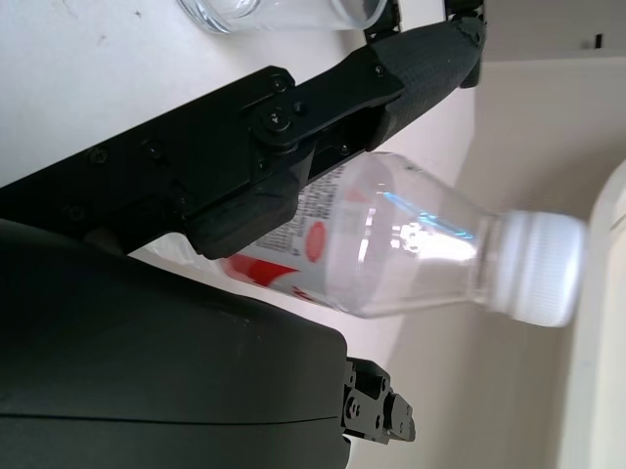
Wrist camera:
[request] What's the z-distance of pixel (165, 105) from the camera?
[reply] 17.8 cm
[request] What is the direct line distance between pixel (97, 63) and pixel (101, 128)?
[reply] 2.4 cm
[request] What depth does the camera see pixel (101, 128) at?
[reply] 15.5 cm
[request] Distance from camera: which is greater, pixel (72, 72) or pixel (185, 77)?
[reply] pixel (185, 77)
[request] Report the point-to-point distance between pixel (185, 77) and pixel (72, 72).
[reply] 5.1 cm
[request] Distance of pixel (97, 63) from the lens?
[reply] 14.8 cm
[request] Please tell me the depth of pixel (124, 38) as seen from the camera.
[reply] 15.4 cm
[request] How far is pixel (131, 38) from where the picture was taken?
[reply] 15.6 cm
